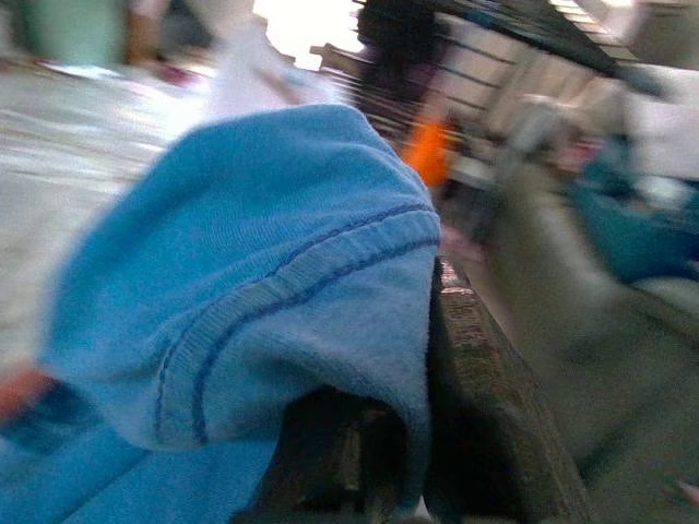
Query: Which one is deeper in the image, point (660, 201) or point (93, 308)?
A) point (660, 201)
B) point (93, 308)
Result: A
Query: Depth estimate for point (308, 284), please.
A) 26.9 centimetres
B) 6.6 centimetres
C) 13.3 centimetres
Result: B
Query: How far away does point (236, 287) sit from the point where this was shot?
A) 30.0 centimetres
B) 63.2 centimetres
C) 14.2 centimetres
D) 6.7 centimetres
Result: D
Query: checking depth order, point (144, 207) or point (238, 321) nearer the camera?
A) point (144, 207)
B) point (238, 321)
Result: B
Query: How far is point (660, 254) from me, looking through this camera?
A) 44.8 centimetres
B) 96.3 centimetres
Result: B
